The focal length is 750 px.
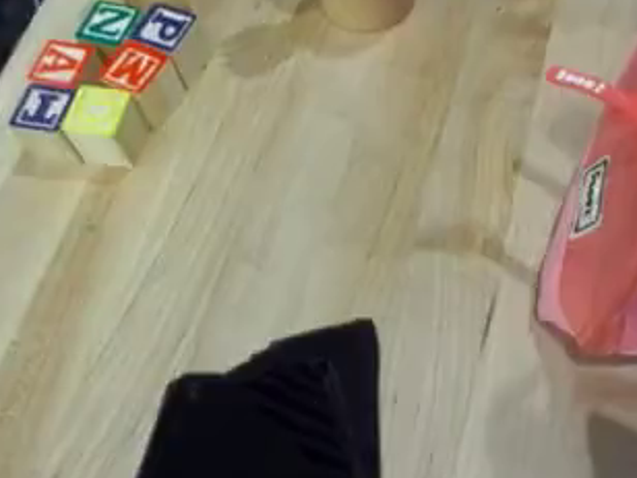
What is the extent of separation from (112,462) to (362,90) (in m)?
0.239

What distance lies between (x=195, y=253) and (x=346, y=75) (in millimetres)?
137

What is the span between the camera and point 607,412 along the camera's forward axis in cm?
32.8

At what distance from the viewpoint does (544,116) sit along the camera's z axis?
1.344 feet

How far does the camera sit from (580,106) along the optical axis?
16.13 inches

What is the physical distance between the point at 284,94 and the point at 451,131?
9.9cm

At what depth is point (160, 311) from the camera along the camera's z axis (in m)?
0.384

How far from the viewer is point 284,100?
43.9cm

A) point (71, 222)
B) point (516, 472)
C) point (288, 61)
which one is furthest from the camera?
point (288, 61)

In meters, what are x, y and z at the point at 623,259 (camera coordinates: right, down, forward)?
(0.121, 0.008, 0.291)

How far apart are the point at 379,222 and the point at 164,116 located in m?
0.141

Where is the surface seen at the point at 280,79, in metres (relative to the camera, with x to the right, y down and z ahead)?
(-0.021, -0.092, 0.446)

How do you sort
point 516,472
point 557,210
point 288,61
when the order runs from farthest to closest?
point 288,61
point 557,210
point 516,472

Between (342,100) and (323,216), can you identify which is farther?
(342,100)

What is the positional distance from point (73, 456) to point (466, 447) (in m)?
0.181

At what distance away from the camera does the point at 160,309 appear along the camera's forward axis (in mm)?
385

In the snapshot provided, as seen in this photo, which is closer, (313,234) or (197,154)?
(313,234)

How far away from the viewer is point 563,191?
386mm

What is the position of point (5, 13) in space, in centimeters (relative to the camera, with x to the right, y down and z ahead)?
(-65.6, -47.2, 167.8)

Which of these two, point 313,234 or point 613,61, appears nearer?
point 313,234

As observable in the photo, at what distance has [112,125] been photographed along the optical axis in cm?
40.7

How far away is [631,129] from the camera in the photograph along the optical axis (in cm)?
29.7

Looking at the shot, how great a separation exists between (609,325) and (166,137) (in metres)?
0.261
